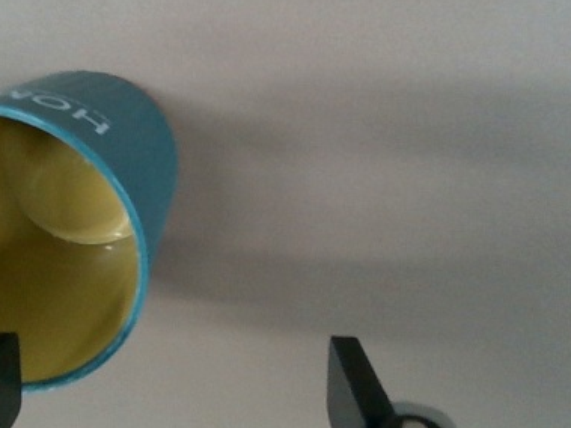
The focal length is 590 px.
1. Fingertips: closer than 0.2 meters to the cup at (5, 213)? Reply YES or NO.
YES
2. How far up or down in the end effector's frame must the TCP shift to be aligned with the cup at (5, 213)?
up 0.023 meters
